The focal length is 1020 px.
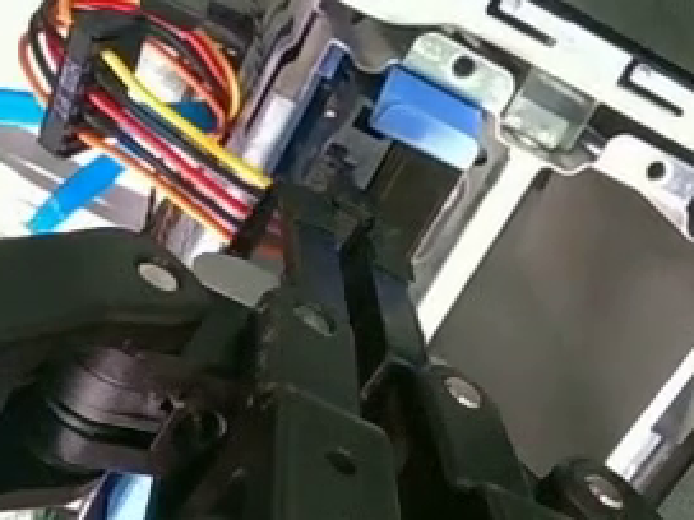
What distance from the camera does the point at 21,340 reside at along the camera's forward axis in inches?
3.56

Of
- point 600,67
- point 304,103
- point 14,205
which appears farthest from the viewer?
point 14,205

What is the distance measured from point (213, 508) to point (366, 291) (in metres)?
0.058

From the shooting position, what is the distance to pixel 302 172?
168mm

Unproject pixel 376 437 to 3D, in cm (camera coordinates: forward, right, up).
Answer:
(9.7, 0.3, -1.7)

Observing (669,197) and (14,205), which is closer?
(669,197)

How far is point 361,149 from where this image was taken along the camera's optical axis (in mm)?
165

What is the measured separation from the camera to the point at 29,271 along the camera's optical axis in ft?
0.324

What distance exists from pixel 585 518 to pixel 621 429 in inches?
2.83

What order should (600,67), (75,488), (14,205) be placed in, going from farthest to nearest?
(14,205)
(600,67)
(75,488)

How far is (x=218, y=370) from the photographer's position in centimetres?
11.5

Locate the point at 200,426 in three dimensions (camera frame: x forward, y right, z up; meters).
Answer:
(0.110, -0.016, -0.018)

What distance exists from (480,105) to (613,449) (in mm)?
65

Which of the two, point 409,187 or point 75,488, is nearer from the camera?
point 75,488

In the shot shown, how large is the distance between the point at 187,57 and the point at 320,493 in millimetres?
144

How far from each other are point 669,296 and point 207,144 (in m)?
0.092

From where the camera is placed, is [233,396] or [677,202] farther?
[677,202]

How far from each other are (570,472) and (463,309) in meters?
0.204

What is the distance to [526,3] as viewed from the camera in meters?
0.144

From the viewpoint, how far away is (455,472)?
0.109 m

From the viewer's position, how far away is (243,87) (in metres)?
0.228

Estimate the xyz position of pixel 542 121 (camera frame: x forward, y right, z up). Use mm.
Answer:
(166, 31, 22)

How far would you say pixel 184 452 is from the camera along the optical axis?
0.110 m
